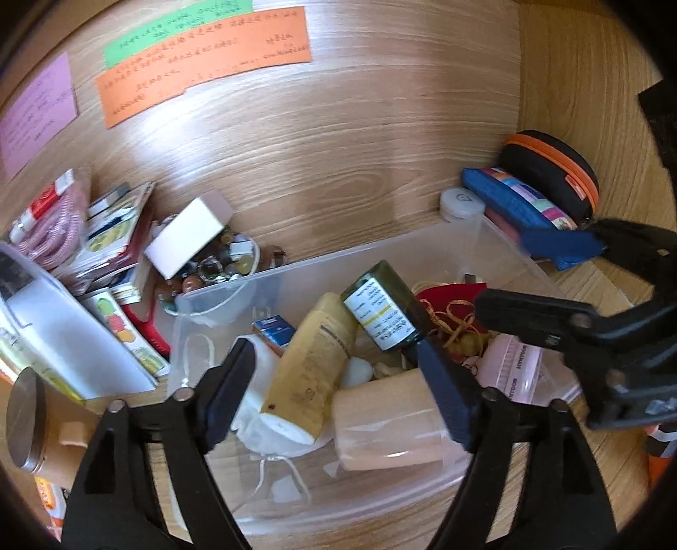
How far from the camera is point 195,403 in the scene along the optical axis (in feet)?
0.22

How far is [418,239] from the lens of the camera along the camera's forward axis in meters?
0.19

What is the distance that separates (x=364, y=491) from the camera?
12.4cm

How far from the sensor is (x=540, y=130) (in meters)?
0.25

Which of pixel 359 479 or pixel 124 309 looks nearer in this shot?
pixel 359 479

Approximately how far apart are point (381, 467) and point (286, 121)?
28.1 cm

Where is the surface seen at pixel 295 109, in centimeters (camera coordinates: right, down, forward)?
(-4.1, -15.7, 21.1)

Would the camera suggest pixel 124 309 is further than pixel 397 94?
No

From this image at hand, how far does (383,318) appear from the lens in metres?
0.15

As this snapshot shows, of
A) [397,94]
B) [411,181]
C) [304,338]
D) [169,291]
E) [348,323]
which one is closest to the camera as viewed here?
[304,338]

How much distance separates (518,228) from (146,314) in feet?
1.29

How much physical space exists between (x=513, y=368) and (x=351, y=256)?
0.427ft

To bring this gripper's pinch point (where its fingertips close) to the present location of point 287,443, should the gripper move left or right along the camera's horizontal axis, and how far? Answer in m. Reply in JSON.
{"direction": "left", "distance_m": 0.030}

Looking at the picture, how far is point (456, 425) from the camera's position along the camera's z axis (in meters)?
0.07

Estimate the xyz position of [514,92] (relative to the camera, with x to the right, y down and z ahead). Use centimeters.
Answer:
(26.2, -26.9, 24.7)

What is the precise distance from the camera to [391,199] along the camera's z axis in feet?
1.03

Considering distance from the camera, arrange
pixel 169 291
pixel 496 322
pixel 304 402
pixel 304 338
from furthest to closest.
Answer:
1. pixel 169 291
2. pixel 304 338
3. pixel 304 402
4. pixel 496 322

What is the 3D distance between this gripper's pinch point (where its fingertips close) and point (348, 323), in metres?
0.04

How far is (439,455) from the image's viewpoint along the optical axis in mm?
99

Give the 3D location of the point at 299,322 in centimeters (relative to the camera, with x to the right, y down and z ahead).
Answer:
(-3.4, 4.3, 22.5)

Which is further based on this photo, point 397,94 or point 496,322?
point 397,94

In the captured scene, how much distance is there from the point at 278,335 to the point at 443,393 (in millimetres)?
127

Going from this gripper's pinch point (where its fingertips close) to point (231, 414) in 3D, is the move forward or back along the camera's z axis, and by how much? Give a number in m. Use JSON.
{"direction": "back", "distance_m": 0.053}

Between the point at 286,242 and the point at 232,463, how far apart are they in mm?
237

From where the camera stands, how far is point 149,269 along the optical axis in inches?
7.06

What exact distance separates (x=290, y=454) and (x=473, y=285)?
0.17 meters

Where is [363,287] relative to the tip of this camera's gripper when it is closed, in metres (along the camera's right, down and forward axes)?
(0.015, -0.027, 0.027)
